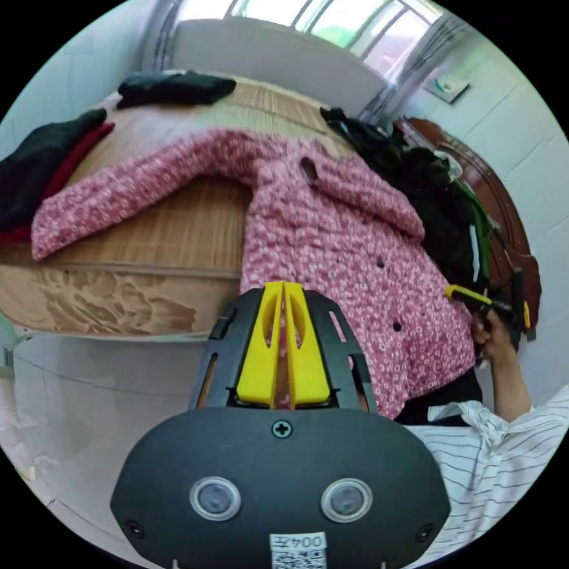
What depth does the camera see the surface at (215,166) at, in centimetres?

26.7

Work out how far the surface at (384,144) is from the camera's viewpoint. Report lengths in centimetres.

64.7

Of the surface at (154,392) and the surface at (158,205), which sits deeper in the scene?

surface at (158,205)

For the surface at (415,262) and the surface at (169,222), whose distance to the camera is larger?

surface at (415,262)

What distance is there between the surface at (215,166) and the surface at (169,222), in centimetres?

12.7

